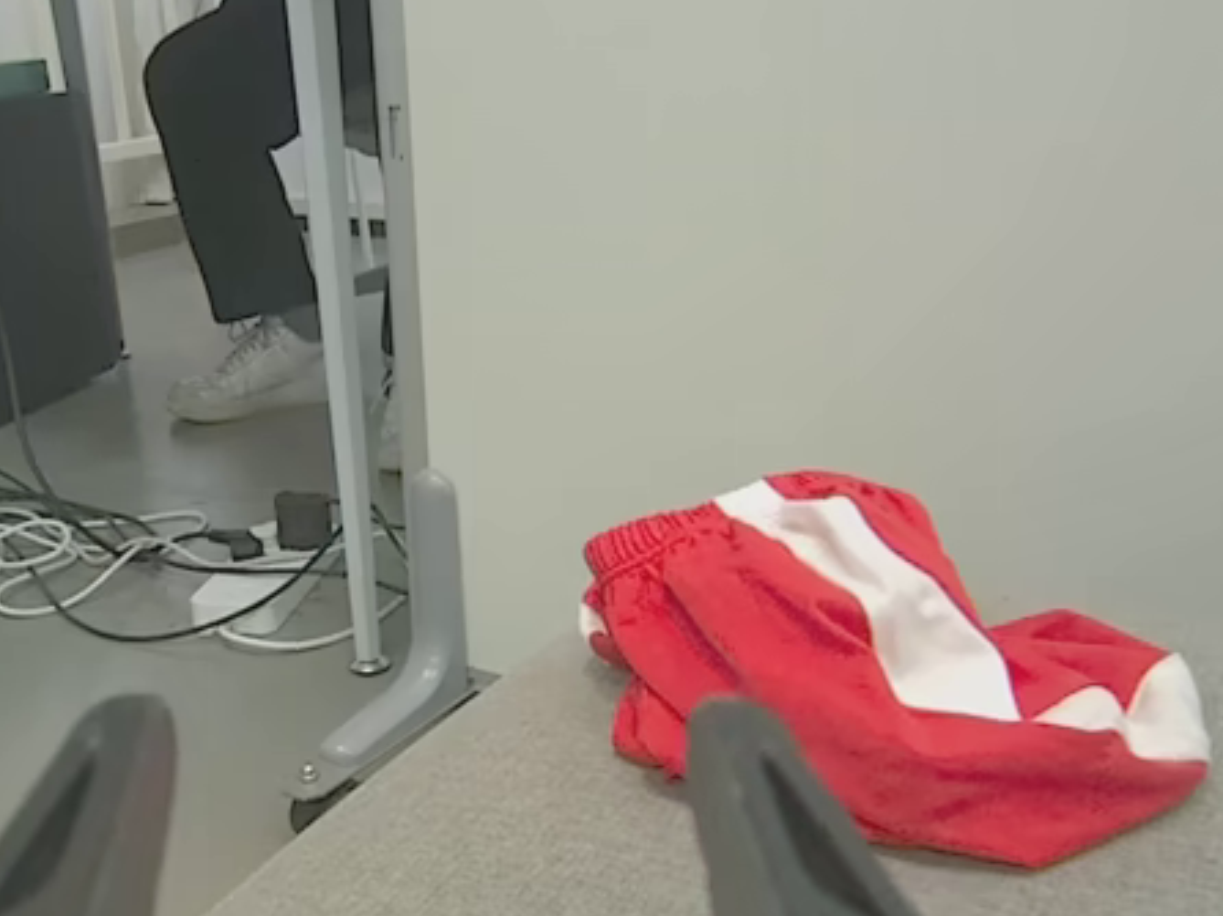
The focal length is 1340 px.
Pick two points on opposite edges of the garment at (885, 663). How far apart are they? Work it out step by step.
Actual size ≈ 18.5 cm
Opposite edges: (594, 574), (1204, 762)
Size in the image = sqrt((1204 - 594)^2 + (762 - 574)^2) = 638 px
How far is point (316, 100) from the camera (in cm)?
104.4
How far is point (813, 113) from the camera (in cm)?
77.1
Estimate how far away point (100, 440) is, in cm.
197.2
